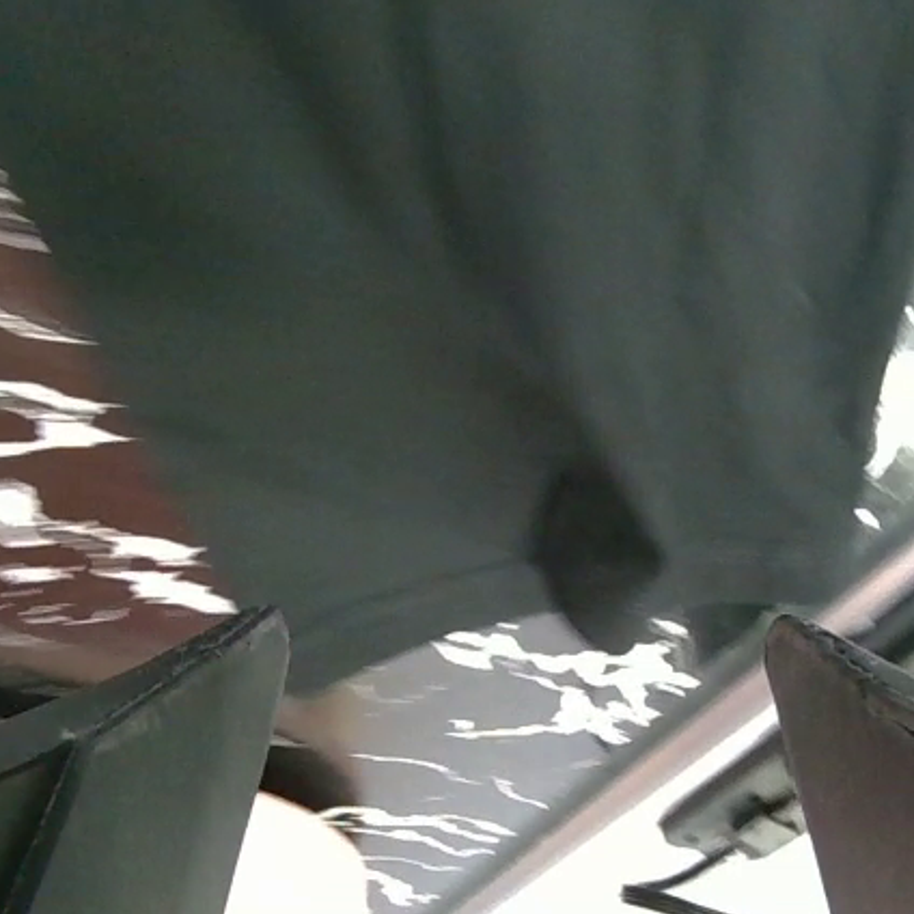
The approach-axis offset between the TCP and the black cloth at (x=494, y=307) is 8.4 centimetres.
